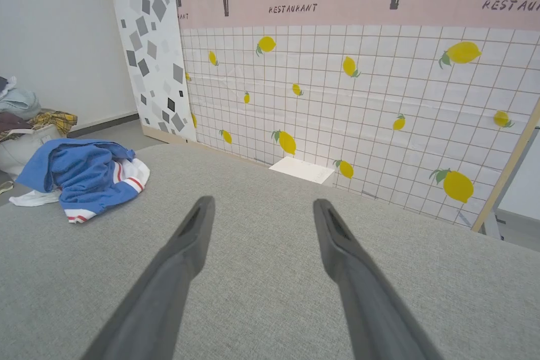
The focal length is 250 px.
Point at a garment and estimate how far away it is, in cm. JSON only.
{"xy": [83, 177], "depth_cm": 39.1}
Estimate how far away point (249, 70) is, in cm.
98.7
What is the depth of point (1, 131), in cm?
106.1
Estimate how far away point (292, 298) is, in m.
0.251
